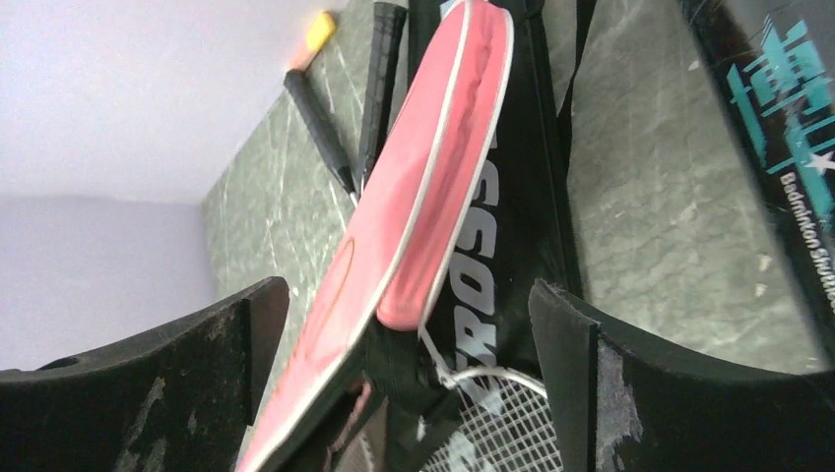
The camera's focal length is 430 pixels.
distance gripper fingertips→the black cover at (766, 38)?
The gap is 17.4 centimetres.
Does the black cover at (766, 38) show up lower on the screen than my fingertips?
No.
